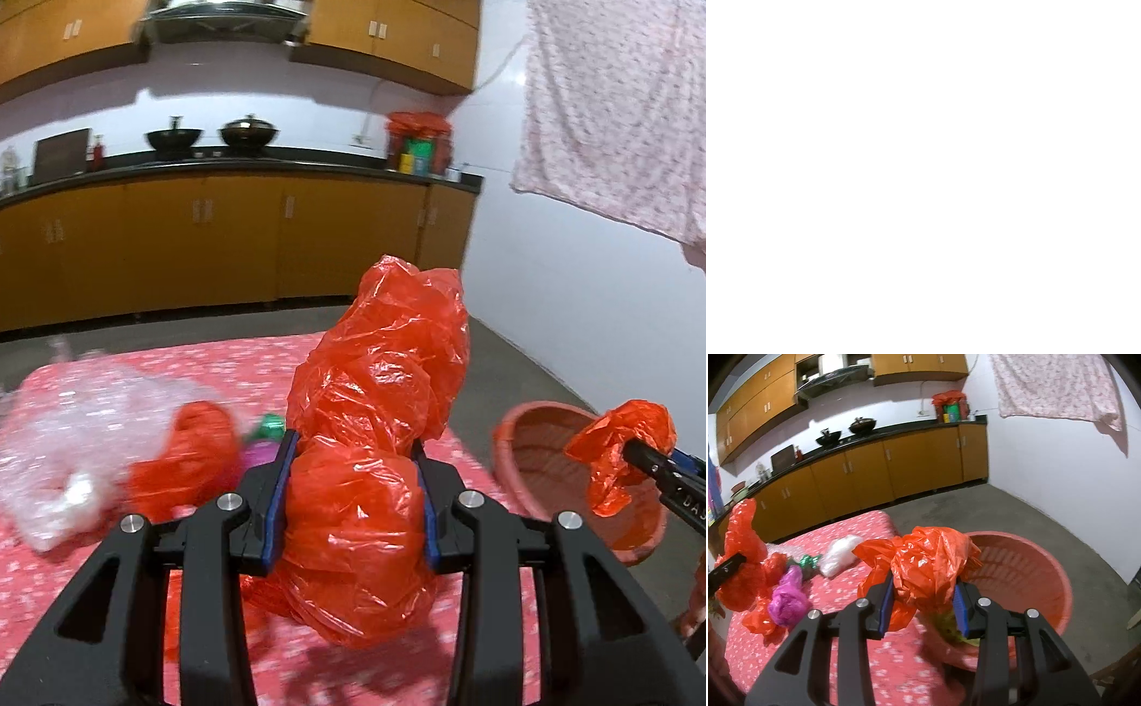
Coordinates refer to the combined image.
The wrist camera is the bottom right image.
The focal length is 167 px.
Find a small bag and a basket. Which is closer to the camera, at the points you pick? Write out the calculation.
Small bag: pixel (924, 568), depth ≈ 10.0 cm
Basket: pixel (1033, 560), depth ≈ 28.0 cm
Comparison: 10.0 < 28.0
Answer: small bag
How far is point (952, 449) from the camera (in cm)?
156.0
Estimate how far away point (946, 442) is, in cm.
150.5
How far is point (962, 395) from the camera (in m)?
1.519
